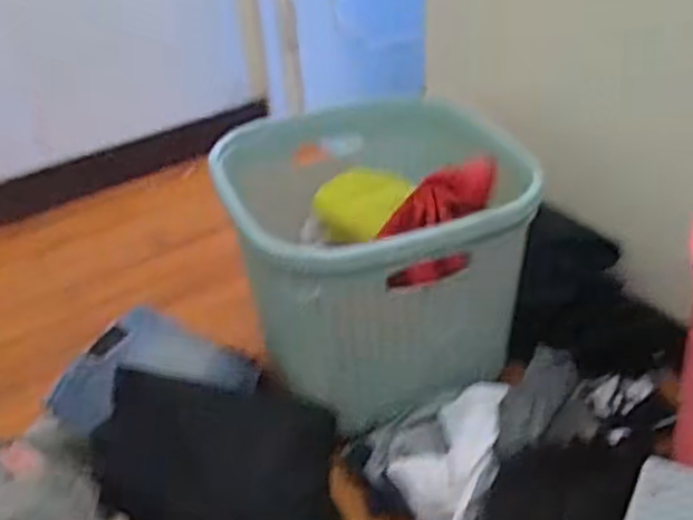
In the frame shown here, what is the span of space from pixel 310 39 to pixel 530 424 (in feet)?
4.076

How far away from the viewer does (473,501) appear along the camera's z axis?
85.2 cm

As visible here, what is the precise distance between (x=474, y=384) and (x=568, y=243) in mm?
318

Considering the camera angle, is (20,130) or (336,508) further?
(20,130)

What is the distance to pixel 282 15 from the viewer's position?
180.8 centimetres

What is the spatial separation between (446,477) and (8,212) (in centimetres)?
126.9

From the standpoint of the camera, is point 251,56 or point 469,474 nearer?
point 469,474

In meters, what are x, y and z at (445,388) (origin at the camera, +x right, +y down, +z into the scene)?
(0.142, 0.183, 1.034)

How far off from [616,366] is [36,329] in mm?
1006

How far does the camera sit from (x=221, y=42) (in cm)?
180.9

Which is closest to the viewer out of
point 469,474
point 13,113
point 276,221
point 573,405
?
point 469,474

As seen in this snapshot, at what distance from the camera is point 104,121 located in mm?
1780

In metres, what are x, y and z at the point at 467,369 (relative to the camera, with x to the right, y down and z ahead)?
(0.175, 0.159, 1.055)

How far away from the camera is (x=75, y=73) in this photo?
1.722m

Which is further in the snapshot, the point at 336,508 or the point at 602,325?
the point at 602,325

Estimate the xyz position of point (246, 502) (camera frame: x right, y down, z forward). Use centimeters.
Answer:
(-12.5, 30.6, 92.4)

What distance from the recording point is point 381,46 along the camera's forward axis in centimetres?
187.1

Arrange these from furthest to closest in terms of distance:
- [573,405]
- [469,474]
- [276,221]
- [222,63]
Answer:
1. [222,63]
2. [276,221]
3. [573,405]
4. [469,474]

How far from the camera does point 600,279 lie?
3.792 ft

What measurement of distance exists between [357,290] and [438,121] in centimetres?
35.5

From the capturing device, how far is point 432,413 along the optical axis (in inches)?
39.42

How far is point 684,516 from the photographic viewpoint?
1.902ft

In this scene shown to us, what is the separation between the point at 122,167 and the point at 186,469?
1093 mm
